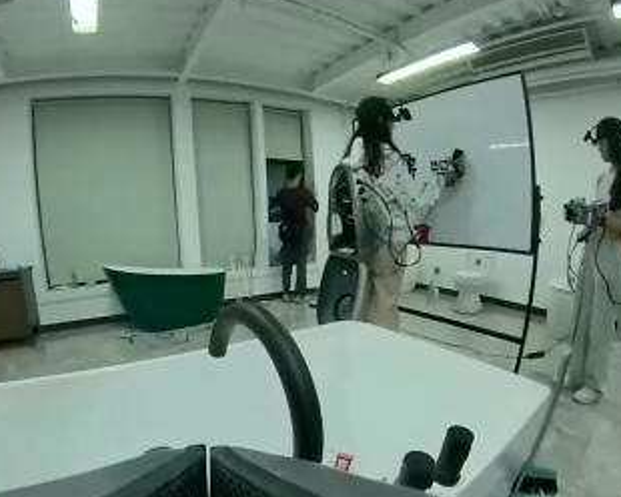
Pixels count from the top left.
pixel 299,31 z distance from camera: 10 ft
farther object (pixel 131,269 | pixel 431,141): pixel 131,269
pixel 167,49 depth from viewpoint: 10 ft
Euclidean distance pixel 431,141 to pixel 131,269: 10 ft
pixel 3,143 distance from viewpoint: 7 ft
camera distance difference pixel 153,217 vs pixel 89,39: 4 ft
